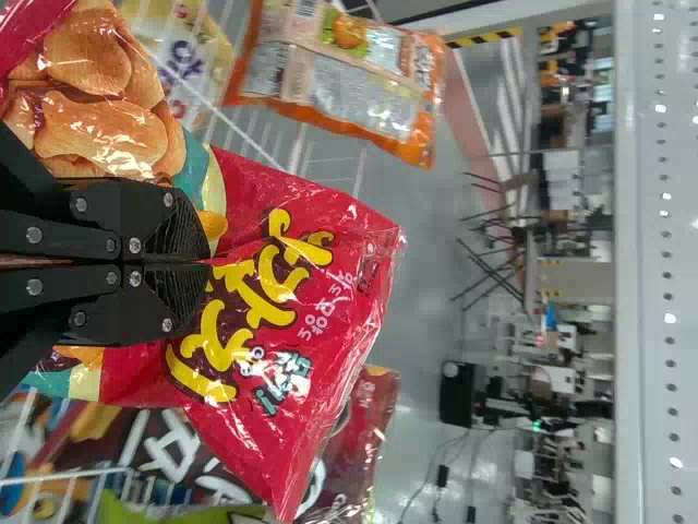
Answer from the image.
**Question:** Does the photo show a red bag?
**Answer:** Yes.

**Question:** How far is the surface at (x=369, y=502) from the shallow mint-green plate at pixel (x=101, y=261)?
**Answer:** No shallow mint-green plate in view, so I can't say.

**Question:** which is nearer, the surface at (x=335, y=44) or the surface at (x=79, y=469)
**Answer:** The surface at (x=79, y=469).

